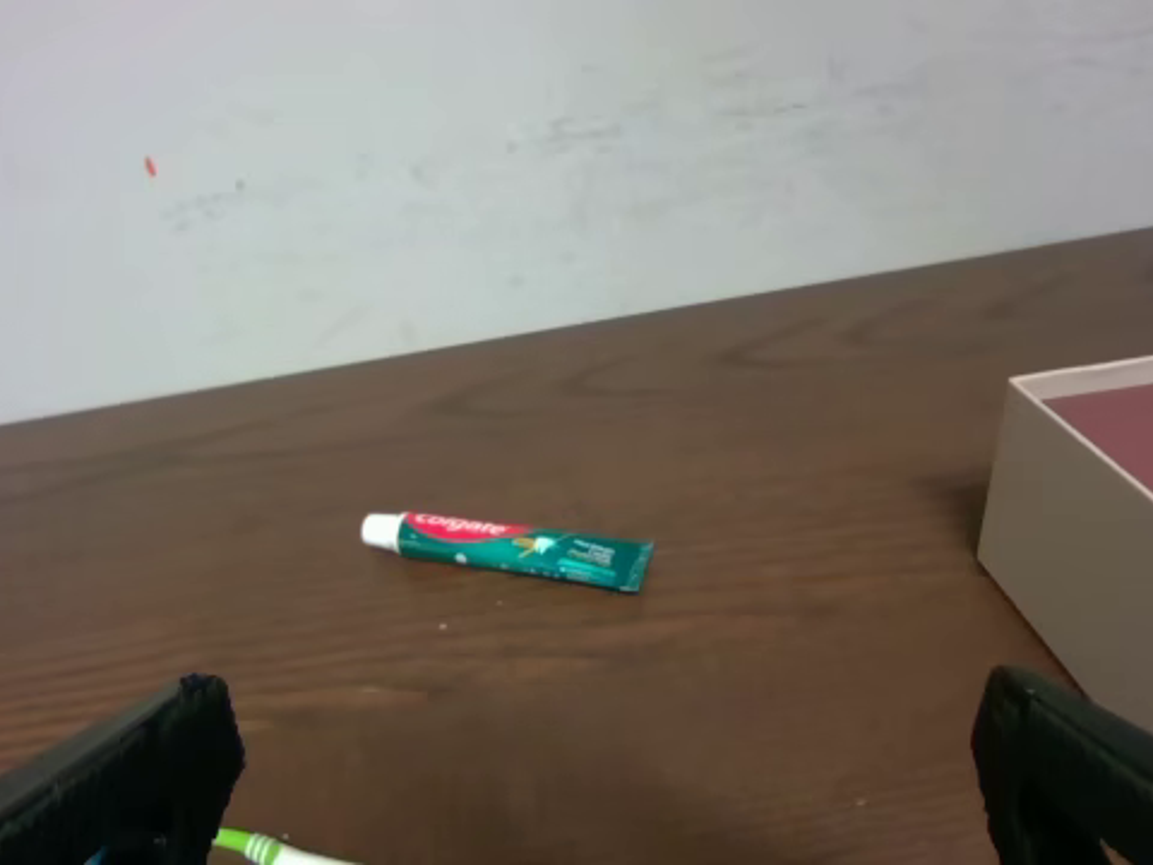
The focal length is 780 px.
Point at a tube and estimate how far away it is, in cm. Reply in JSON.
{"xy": [589, 561], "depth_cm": 36.4}
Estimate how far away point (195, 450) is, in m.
0.530
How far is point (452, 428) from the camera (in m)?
0.512
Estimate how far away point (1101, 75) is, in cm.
58.1
